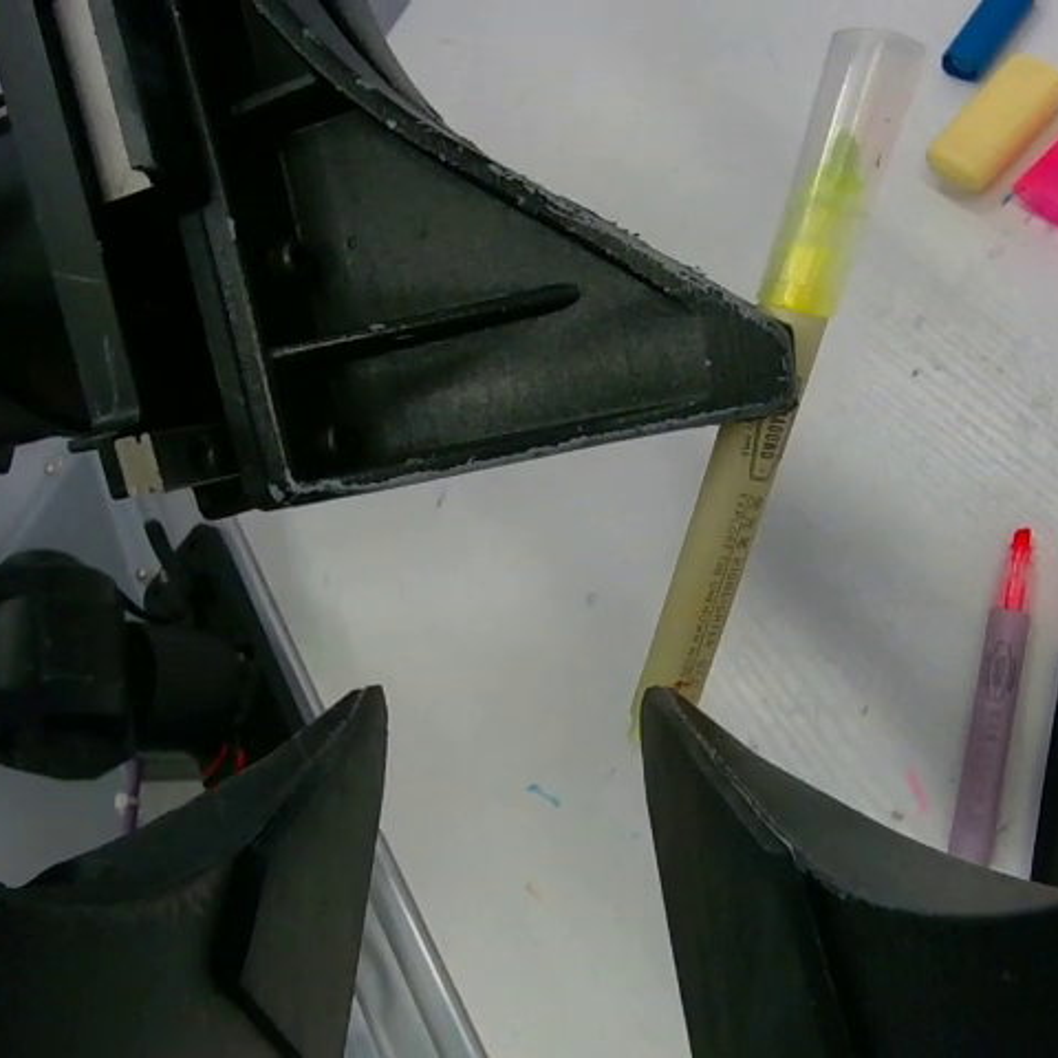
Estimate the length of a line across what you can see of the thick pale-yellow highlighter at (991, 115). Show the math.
Physical span ≈ 2.3 cm
Endpoints: (973, 99), (1025, 147)
Span in pixels = sqrt((1025 - 973)^2 + (147 - 99)^2) = 71 px
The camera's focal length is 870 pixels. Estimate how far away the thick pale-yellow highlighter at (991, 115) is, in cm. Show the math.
Distance = focal length * physical span / span in pixels = 870 * 2.3 / 71 = 28.2 cm
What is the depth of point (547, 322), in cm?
13.6
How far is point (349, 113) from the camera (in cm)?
13.6
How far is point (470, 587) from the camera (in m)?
0.386
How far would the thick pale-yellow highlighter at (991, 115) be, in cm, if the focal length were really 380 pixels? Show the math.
Distance = focal length * physical span / span in pixels = 380 * 2.3 / 71 = 12.3 cm
